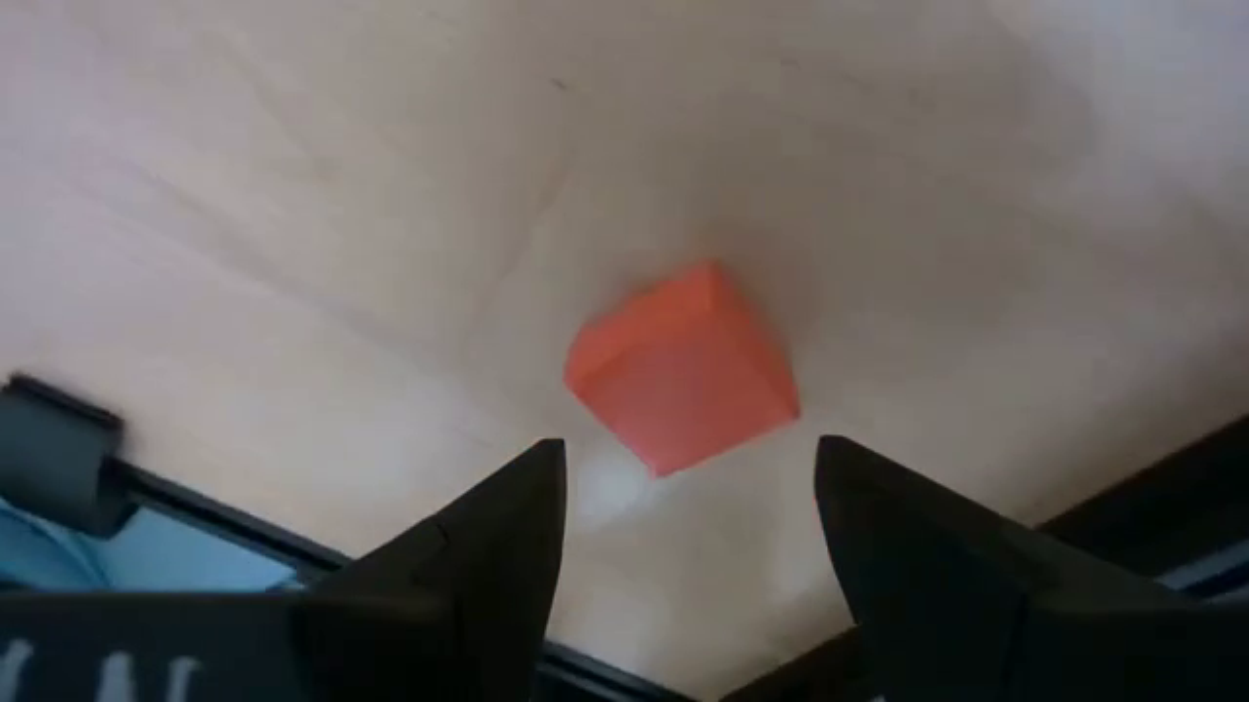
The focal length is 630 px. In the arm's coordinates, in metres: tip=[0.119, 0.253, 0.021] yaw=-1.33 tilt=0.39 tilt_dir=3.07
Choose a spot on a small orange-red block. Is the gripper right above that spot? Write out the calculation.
Small orange-red block: pixel (682, 367)
Where the gripper would land: (687, 437)
Offset right in the image: about -0.002 m
Offset up in the image: about 0.015 m
Image right, in the arm's axes = (cos(yaw), sin(yaw)) = (cos(-1.33), sin(-1.33)) = (0.238, -0.971)
Image up, in the arm's axes = (-sin(yaw), cos(yaw)) = (0.971, 0.238)
Move = offset right * image right + offset up * image up = -0.002 * (0.238, -0.971) + 0.015 * (0.971, 0.238) = (0.014, 0.006) m
New position = tip + move = (0.119, 0.253) + (0.014, 0.006) = (0.133, 0.259) m
Length of the move = sqrt(0.014^2 + 0.006^2) = 0.015 m
Lined up (within 0.02 m)? 0.015 < 0.02, so yes
